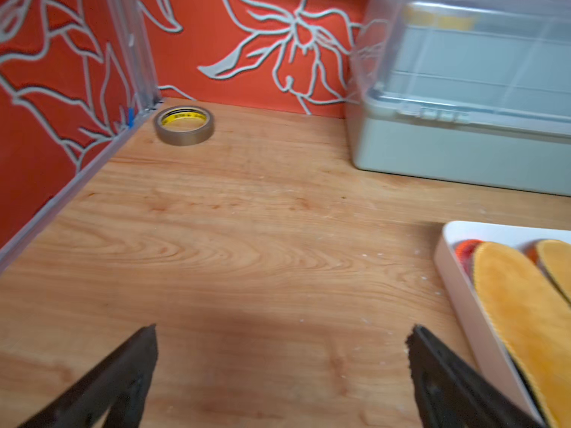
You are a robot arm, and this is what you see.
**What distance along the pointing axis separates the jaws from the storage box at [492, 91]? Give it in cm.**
24 centimeters

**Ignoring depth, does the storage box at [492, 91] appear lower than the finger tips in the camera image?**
no

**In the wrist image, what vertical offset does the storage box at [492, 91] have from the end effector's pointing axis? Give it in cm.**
up by 6 centimeters

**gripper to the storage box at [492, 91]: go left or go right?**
right

